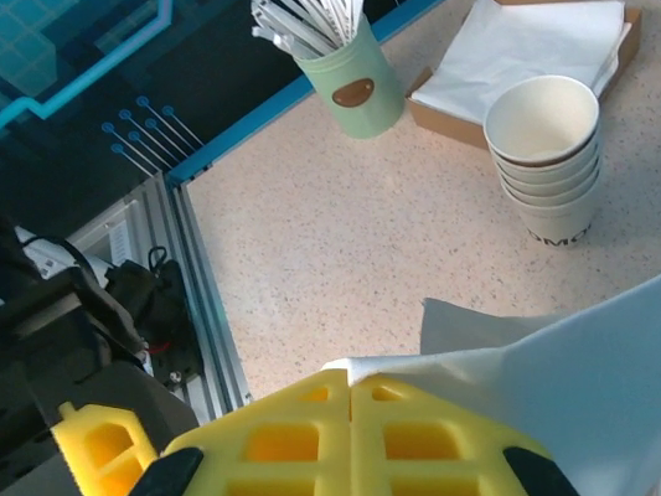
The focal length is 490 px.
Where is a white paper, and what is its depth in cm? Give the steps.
Position in the image: (506, 45)
Opposite edges: (444, 56), (616, 66)
Size in the image = √((616 − 444)² + (66 − 56)²) = 172 px
True size ≈ 21.6 cm
Distance = focal length × true size / size in the image = 490 × 21.6 / 172 = 61.5 cm
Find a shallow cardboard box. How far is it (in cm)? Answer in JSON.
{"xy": [468, 132], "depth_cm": 60.2}
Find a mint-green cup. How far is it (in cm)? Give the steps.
Position in the image: (355, 79)
Opposite edges: (326, 104), (388, 65)
Size in the image = √((388 − 326)² + (104 − 65)²) = 73 px
True size ≈ 9.8 cm
Distance = focal length × true size / size in the image = 490 × 9.8 / 73 = 65.8 cm
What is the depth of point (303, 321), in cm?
59.6
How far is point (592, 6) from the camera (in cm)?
58.4
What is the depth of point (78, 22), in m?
0.67
